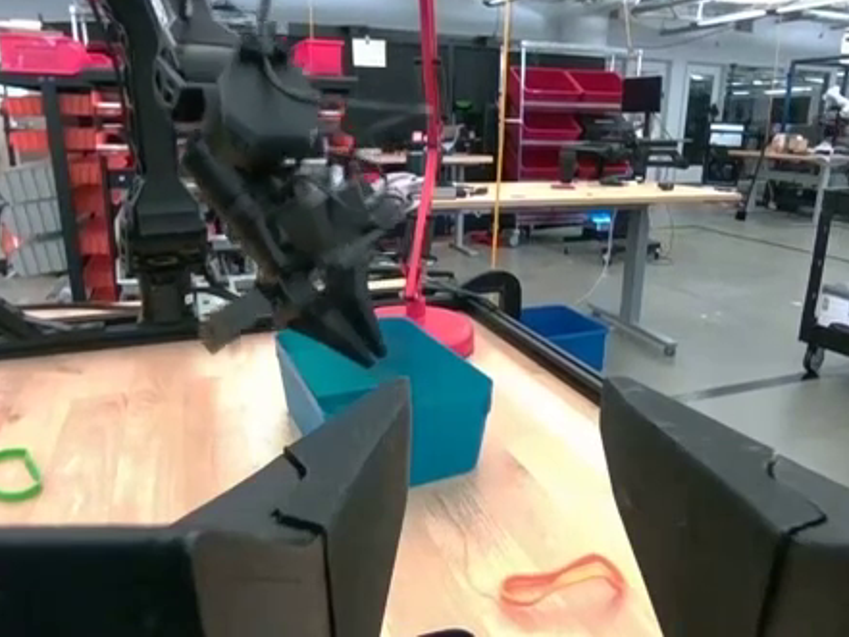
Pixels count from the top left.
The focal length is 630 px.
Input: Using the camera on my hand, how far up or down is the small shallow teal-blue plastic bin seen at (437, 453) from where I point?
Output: Move 0.201 m down.
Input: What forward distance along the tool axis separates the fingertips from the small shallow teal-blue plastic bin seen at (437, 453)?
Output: I'd say 0.273 m.
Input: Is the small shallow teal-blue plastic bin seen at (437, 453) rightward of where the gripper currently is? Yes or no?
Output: No.
